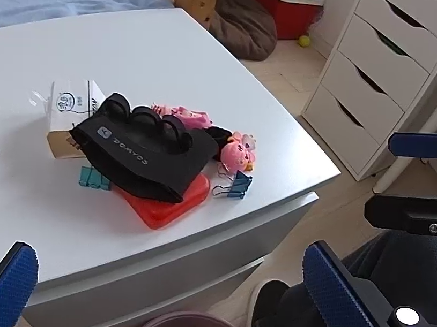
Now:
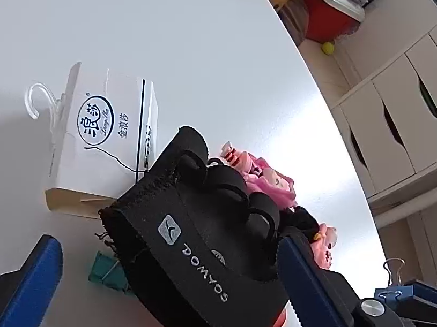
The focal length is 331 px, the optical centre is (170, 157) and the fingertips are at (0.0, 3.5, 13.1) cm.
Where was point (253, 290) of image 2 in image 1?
[168, 160]
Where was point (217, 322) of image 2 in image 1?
[143, 175]
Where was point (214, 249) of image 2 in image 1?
[139, 144]
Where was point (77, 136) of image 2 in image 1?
[57, 110]
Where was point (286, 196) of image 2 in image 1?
[198, 120]
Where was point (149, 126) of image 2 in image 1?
[94, 99]
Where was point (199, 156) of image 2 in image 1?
[121, 103]
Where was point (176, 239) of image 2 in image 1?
[109, 136]
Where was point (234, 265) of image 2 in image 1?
[154, 150]
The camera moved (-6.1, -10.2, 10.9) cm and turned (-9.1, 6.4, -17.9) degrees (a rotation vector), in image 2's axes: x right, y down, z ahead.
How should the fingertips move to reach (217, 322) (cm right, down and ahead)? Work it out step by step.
Match in image 1: (143, 175)
Lens distortion: too large to triangulate
Depth: about 12.1 cm
Right of the camera: about 1.9 cm
Down from the camera: about 6.7 cm
From the fingertips = (right, down, depth) - fingertips = (1.9, 6.7, 12.1) - (0.0, 3.5, 13.1) = (1.9, 3.2, -1.0) cm
Between the fingers? no
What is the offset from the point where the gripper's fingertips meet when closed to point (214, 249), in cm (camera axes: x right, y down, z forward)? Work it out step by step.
Match in image 1: (139, 144)
Lens distortion: small
Corrected for the turn = (139, 144) rotated by (9.1, -6.4, 17.9) degrees = (115, 76)
Shift in y = 76 - 249 = -173 px
Pixels from centre = 76 - 157 = -81 px
Depth = (focal length * move down - pixels from centre * move ahead) / shift = (331 * (-10.2) - (-81) * 10.9) / (-173) = (-3376.2 - (-882.9)) / (-173) = -2493.3 / (-173) = 14.4 cm
Right of the camera: about 2.0 cm
Down from the camera: about 4.2 cm
From the fingertips = (right, down, depth) - fingertips = (2.0, 4.2, 14.4) - (0.0, 3.5, 13.1) = (2.0, 0.7, 1.3) cm
Between the fingers? maybe
